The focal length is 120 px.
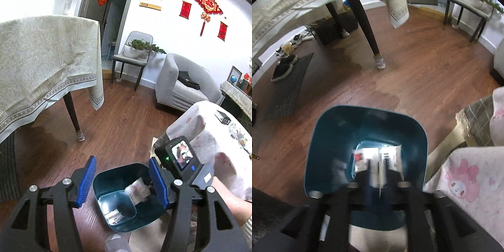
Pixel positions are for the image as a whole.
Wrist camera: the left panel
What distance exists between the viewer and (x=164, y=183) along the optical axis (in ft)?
0.254

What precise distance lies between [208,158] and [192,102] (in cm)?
105.1

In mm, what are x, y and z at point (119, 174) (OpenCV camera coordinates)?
(-24, 202, 463)

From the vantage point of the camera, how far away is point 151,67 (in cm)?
158.8

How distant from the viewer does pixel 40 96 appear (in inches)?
10.15

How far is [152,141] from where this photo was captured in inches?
36.41

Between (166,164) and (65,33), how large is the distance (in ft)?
1.348

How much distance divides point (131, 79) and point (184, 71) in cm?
82.1

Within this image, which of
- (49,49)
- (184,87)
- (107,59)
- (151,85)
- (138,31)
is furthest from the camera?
(107,59)

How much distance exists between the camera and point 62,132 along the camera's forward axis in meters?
0.788

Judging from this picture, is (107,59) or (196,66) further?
(107,59)

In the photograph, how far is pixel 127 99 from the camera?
53.02 inches

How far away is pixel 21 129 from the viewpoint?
0.688 meters

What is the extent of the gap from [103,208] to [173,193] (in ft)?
1.868

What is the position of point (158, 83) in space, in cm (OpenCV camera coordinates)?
(38.1, -49.4, 128.8)

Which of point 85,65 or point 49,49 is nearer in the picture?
point 49,49

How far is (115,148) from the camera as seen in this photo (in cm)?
80.5
